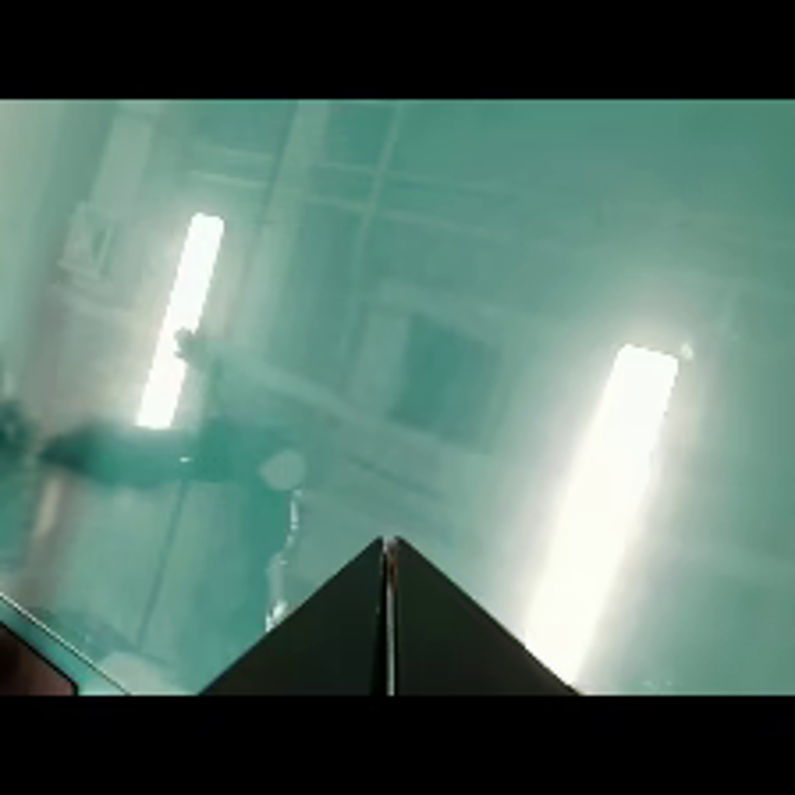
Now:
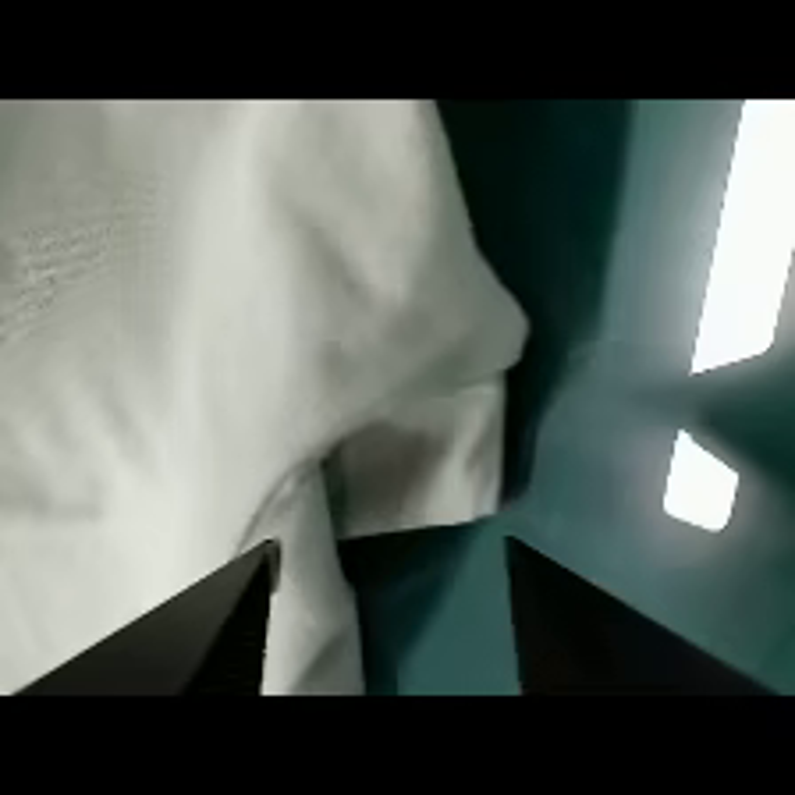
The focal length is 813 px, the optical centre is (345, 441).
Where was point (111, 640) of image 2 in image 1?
on the gripper
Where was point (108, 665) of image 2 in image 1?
on the gripper
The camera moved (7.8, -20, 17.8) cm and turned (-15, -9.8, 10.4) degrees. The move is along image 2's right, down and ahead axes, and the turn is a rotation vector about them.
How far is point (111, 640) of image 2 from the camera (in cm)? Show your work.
Match in image 1: it moves with the camera, so can't triangulate
Estimated depth ≈ 12.1 cm
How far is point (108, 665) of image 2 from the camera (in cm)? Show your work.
Match in image 1: it moves with the camera, so can't triangulate
Estimated depth ≈ 11.2 cm
